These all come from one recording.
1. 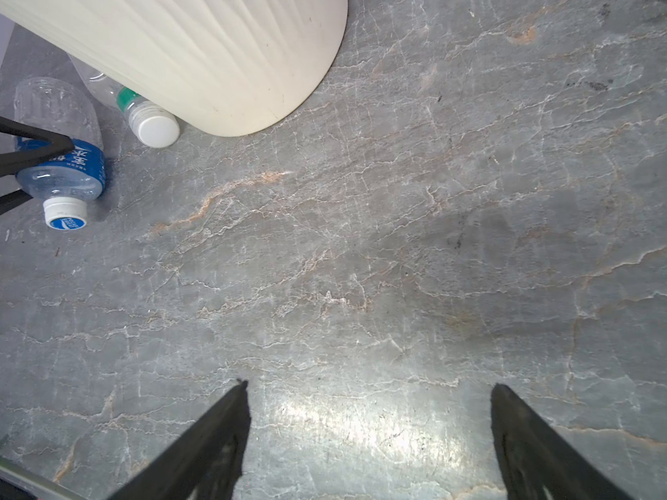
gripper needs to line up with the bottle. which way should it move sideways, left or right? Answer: left
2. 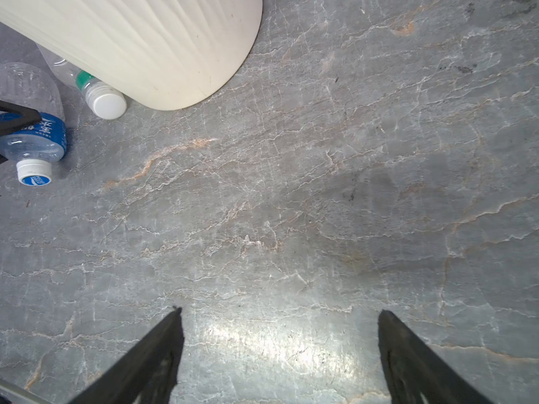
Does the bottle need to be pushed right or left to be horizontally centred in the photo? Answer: right
